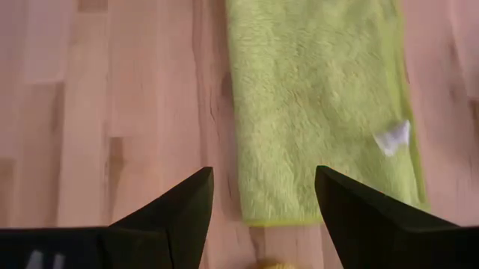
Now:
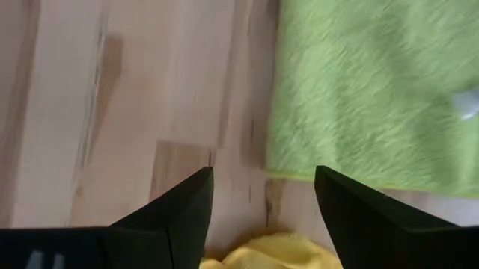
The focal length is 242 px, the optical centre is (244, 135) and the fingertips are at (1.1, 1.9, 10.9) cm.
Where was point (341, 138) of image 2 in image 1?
[299, 185]
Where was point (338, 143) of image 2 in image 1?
[298, 189]
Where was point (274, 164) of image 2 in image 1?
[248, 215]
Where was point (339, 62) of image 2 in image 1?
[285, 126]
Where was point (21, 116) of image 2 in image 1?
[55, 210]
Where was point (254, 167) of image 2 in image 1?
[236, 220]
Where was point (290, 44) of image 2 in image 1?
[243, 121]
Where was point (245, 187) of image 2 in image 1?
[232, 236]
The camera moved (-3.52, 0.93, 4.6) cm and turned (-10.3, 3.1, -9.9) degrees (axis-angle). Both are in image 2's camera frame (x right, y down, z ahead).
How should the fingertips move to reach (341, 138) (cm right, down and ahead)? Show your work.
In image 1: (299, 185)
Lens distortion: small
With the camera's turn undone = (299, 185) rotated by (10.3, -3.1, 9.9) degrees = (279, 148)
Shift in x = 279 - 341 = -62 px
Pixels from centre = 279 - 244 = 35 px
Depth = (focal length · move right - pixels from centre · move ahead) / shift = (242 · (-3.52) - 35 · 4.6) / (-62) = (-851.84 - 161) / (-62) = -1012.84 / (-62) = 16.3 cm
Right of the camera = (x - centre x) · depth / focal length = (341 - 244) · 16.3 / 242 = 6.5 cm
Down from the camera = (y - centre y) · depth / focal length = (138 - 135) · 16.3 / 242 = 0.2 cm
Offset = (right, down, depth) - fingertips = (6.5, 0.2, 16.3) - (1.1, 1.9, 10.9) = (5.4, -1.7, 5.4) cm
Would closing now pinch that exact spot? no
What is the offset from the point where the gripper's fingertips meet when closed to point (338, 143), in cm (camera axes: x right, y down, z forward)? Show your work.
In image 1: (298, 189)
Lens distortion: small
With the camera's turn undone = (298, 189) rotated by (10.3, -3.1, 9.9) degrees = (277, 152)
Shift in x = 277 - 338 = -61 px
Pixels from centre = 277 - 244 = 33 px
Depth = (focal length · move right - pixels from centre · move ahead) / shift = (242 · (-3.52) - 33 · 4.6) / (-61) = (-851.84 - 151.8) / (-61) = -1003.64 / (-61) = 16.5 cm
Right of the camera = (x - centre x) · depth / focal length = (338 - 244) · 16.5 / 242 = 6.4 cm
Down from the camera = (y - centre y) · depth / focal length = (143 - 135) · 16.5 / 242 = 0.5 cm
Offset = (right, down, depth) - fingertips = (6.4, 0.5, 16.5) - (1.1, 1.9, 10.9) = (5.3, -1.4, 5.6) cm
Would closing now pinch that exact spot? no
